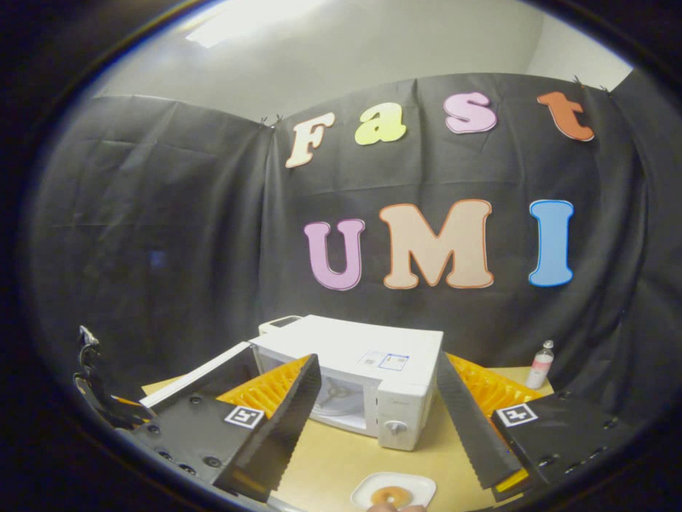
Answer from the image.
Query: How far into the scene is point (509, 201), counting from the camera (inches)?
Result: Around 21.9 in.
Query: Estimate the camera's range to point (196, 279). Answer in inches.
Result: The depth is 40.3 in.
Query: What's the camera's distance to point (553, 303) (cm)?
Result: Approximately 49.4 cm.
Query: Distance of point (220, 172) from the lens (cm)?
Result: 103.5 cm or so.
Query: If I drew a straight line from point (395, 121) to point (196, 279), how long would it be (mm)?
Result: They're about 1195 mm apart.
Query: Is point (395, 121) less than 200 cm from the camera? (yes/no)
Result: yes
